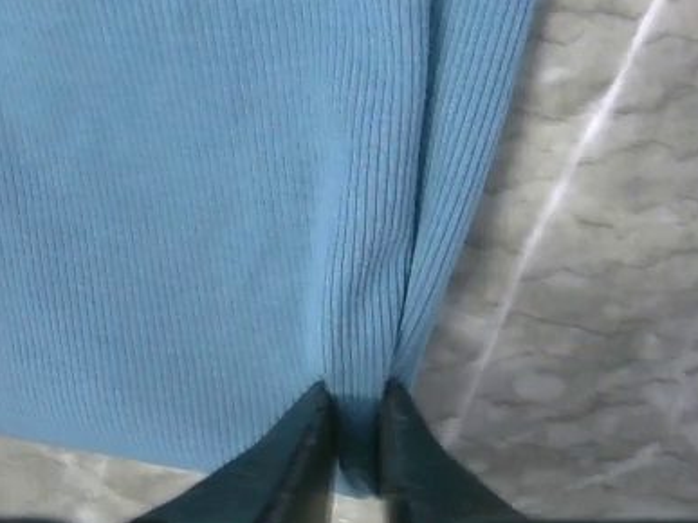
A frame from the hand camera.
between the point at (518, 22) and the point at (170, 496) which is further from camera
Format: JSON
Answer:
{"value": "point at (170, 496)"}
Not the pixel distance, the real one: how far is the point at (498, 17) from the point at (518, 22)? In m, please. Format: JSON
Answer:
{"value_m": 0.003}
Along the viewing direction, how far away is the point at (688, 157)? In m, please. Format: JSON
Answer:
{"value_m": 0.122}
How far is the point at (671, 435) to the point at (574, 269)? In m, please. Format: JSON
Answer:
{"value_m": 0.039}
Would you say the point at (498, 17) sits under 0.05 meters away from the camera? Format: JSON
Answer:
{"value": false}
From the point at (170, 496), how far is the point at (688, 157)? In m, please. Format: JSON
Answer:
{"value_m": 0.142}
